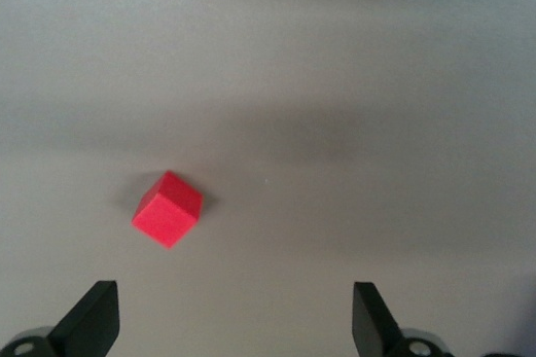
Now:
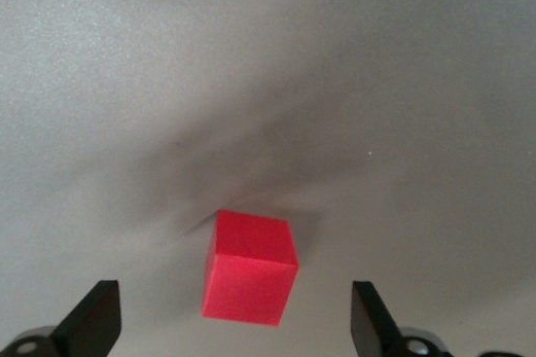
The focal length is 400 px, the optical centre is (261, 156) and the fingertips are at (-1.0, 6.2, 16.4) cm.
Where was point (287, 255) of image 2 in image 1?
[194, 213]
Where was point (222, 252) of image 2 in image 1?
[162, 195]
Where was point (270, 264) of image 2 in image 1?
[182, 213]
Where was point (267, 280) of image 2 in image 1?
[176, 221]
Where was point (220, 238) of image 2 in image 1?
[163, 186]
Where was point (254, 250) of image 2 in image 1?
[179, 202]
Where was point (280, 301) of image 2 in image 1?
[177, 236]
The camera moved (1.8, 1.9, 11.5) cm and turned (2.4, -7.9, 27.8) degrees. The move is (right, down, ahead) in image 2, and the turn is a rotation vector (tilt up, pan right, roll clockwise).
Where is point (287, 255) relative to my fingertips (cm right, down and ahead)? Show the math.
Same point in image 1: (194, 213)
Lens distortion: too large to triangulate
Estimated depth: about 17.0 cm
Right of the camera = (x - centre x) * depth / focal length = (287 - 261) * 17.0 / 400 = 1.1 cm
Down from the camera = (y - centre y) * depth / focal length = (255 - 156) * 17.0 / 400 = 4.2 cm
Offset = (right, down, depth) - fingertips = (1.1, 4.2, 17.0) - (-1.0, 6.2, 16.4) = (2.1, -2.0, 0.6) cm
Between the fingers? no
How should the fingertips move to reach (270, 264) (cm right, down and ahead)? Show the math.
Same point in image 1: (182, 213)
Lens distortion: too large to triangulate
Estimated depth: about 16.4 cm
Right of the camera = (x - centre x) * depth / focal length = (270 - 261) * 16.4 / 400 = 0.4 cm
Down from the camera = (y - centre y) * depth / focal length = (264 - 156) * 16.4 / 400 = 4.4 cm
Offset = (right, down, depth) - fingertips = (0.4, 4.4, 16.4) - (-1.0, 6.2, 16.4) = (1.4, -1.8, 0.0) cm
Between the fingers? maybe
